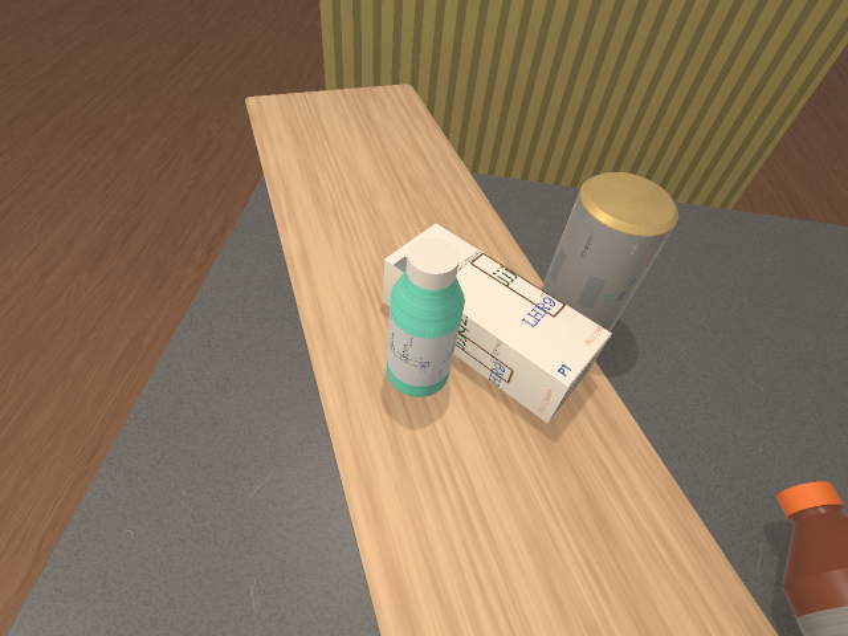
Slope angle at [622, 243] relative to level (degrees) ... 90
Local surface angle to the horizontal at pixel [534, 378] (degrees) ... 90
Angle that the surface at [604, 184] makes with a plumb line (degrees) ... 90
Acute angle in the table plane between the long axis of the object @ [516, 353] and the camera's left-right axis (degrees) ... 41
